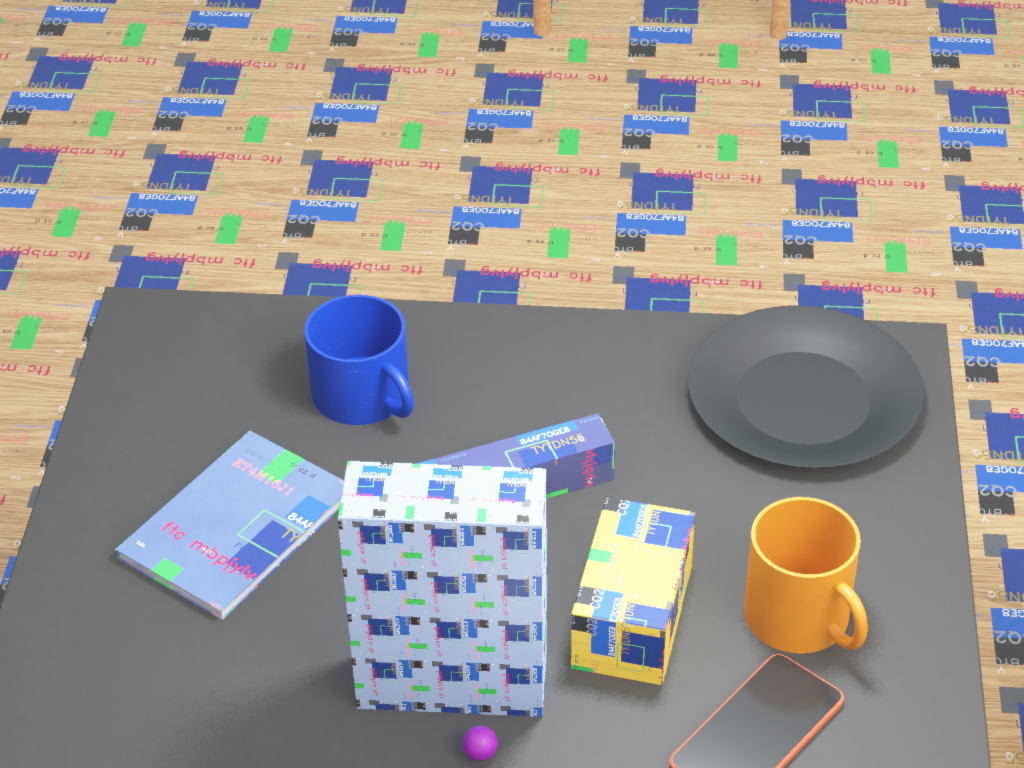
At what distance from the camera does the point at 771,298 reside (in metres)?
2.968

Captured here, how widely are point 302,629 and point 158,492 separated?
206 mm

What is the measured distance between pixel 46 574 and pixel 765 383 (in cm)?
65.6

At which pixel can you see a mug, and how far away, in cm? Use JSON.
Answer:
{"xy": [358, 379], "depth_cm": 186.3}

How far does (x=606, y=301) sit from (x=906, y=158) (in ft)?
1.833

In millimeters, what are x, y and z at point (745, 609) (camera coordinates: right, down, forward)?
(190, 183, 1730)

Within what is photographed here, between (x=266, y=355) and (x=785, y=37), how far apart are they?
1.686 metres

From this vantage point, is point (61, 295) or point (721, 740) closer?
point (721, 740)

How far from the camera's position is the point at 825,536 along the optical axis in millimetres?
1723

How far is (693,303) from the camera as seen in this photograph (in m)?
2.962

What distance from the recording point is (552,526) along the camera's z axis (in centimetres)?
181.0

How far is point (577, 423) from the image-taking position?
183.3cm

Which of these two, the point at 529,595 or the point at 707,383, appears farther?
the point at 707,383

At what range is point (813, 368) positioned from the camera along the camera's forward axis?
76.43 inches

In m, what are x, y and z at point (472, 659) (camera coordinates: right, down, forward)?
(-0.030, 0.210, 1.620)

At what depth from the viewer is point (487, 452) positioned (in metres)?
1.809

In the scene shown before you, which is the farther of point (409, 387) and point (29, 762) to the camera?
point (409, 387)

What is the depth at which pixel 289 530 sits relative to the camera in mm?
1795
